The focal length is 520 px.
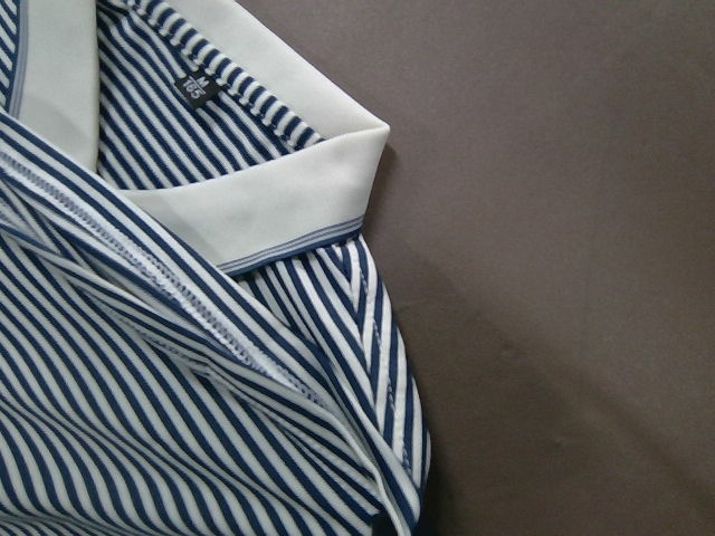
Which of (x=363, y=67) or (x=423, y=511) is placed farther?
(x=363, y=67)

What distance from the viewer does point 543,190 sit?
192 mm

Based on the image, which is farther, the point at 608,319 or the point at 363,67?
the point at 363,67

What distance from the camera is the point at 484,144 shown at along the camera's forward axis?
0.197 meters

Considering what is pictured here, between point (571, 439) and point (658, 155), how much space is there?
10.7cm

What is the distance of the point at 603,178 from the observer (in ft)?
0.621

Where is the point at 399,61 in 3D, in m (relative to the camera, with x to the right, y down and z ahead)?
(0.016, -0.082, 0.206)

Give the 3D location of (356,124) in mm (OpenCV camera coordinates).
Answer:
(-1, -56, 202)

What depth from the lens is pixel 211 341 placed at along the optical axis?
17.7cm

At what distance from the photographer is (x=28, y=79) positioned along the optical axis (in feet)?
0.733

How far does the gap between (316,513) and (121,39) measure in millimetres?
211

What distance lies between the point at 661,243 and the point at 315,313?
0.415ft

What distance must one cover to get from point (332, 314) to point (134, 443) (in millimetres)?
87

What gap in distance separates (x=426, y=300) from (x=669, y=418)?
0.301ft

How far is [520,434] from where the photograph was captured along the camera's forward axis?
18.3 cm

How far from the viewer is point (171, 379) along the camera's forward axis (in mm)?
190

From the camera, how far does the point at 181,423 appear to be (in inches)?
7.28

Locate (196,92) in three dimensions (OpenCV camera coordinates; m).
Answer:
(-0.068, -0.073, 0.216)

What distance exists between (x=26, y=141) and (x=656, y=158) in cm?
23.9

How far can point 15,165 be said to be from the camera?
7.64 inches
